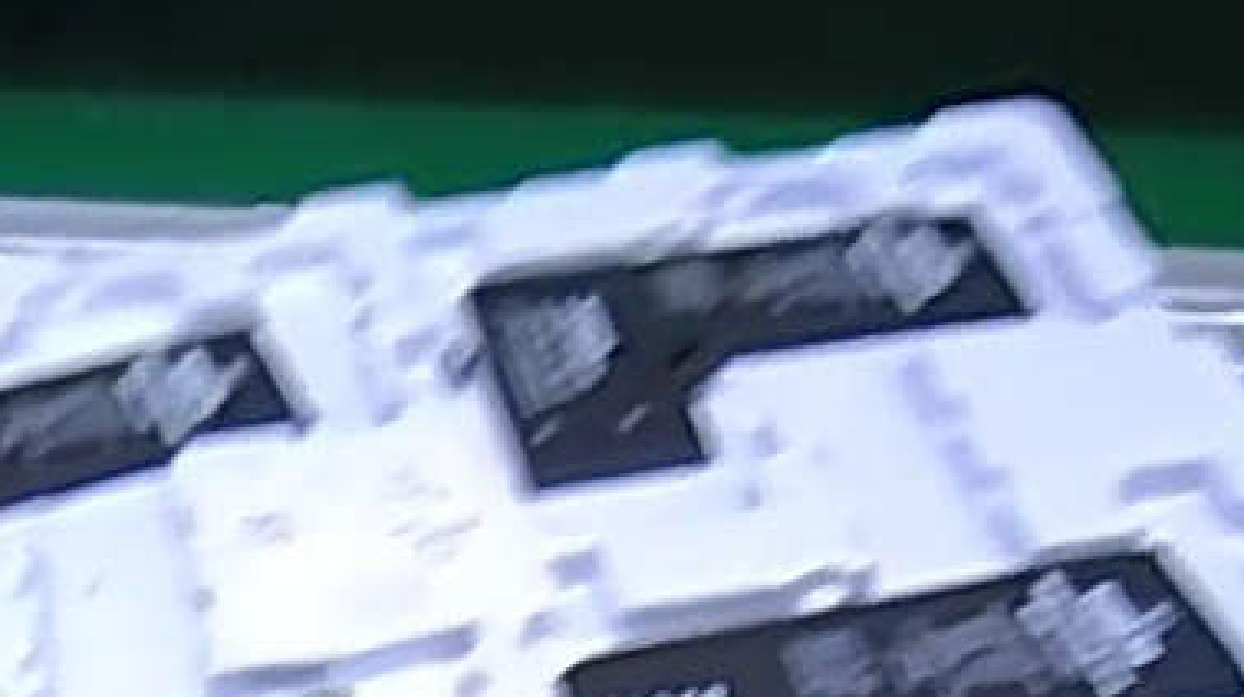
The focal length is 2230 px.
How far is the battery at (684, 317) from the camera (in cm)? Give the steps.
Edge pixels: (497, 387), (1021, 300)
Physical size ≈ 9.3 cm
Size in the image = √((1021 − 497)² + (387 − 300)²) = 531 px
Distance from the camera = focal length × physical size ÷ size in the image = 2230 × 9.3 ÷ 531 = 39.1 cm
